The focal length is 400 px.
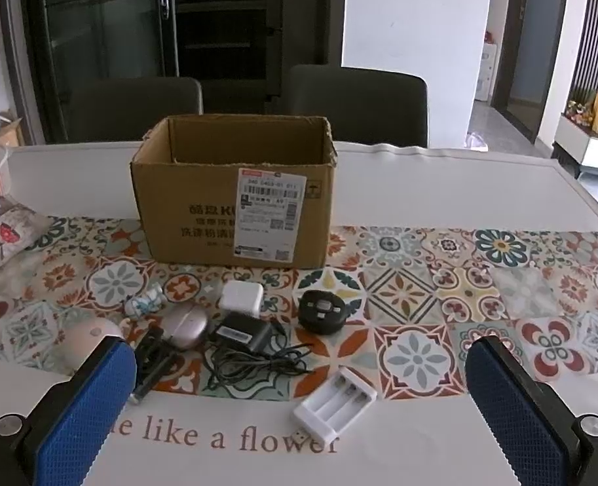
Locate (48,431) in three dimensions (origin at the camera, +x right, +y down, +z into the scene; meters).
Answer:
(-0.051, 0.040, 0.065)

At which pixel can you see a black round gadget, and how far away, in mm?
[322, 311], 435 mm

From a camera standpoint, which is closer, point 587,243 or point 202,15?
point 587,243

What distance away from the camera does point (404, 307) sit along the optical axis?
0.47 meters

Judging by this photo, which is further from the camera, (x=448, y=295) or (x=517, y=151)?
(x=517, y=151)

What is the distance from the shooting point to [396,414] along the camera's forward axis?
36.3 cm

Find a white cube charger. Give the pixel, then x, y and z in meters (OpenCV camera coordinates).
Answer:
(242,298), at (-0.062, 0.062, 0.444)

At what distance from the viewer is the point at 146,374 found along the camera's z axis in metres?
0.36

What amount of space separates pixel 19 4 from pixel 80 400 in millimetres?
2102

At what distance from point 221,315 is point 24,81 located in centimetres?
186.3

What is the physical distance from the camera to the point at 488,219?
2.070ft

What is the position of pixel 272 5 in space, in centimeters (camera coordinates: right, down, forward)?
(-12.1, -105.5, 157.7)

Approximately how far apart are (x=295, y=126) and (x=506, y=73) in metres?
3.64

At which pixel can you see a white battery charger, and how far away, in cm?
(337,404), 36.8 cm

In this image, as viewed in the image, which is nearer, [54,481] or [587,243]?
[54,481]

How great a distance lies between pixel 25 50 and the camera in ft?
4.78

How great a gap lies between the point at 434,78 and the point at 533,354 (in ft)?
4.70

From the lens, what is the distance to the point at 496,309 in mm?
471

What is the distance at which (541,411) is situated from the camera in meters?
0.07

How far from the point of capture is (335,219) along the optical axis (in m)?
0.62
